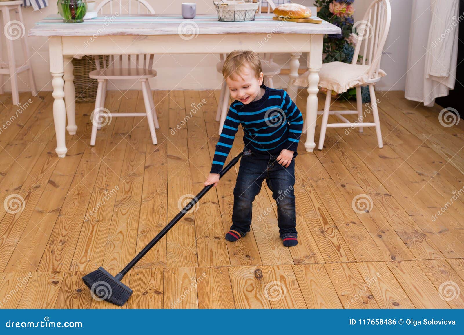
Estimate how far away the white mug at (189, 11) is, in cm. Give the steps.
Endpoints: (188, 2), (188, 19)
Real size ~ 8.9 cm
Size in the image = 19 - 2 = 17 px
Focal length ~ 490 px
Distance = focal length * real size / size in the image = 490 * 8.9 / 17 = 256.5 cm
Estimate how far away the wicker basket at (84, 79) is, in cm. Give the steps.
Endpoints: (89, 55), (89, 102)
Real size ~ 35.1 cm
Size in the image = 102 - 55 = 47 px
Distance = focal length * real size / size in the image = 490 * 35.1 / 47 = 365.9 cm
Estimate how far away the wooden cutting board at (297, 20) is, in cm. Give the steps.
Endpoints: (272, 18), (322, 21)
Real size ~ 26.1 cm
Size in the image = sqrt((322 - 272)**2 + (21 - 18)**2) = 50 px
Distance = focal length * real size / size in the image = 490 * 26.1 / 50 = 255.8 cm
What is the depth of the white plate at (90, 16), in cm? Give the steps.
Endpoints: (84, 16), (97, 15)
Real size ~ 7.4 cm
Size in the image = sqrt((97 - 84)**2 + (16 - 15)**2) = 13 px
Distance = focal length * real size / size in the image = 490 * 7.4 / 13 = 278.9 cm
